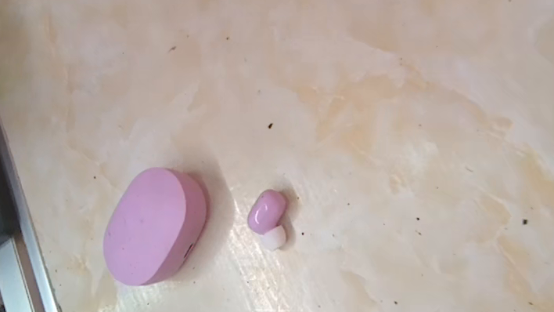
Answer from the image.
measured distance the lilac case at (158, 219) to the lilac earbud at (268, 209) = 0.06m
